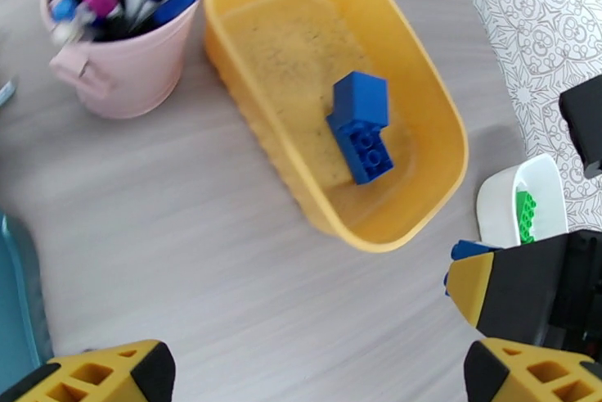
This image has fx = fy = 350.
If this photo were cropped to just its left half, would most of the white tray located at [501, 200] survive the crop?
no
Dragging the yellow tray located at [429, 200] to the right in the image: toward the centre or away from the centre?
away from the centre
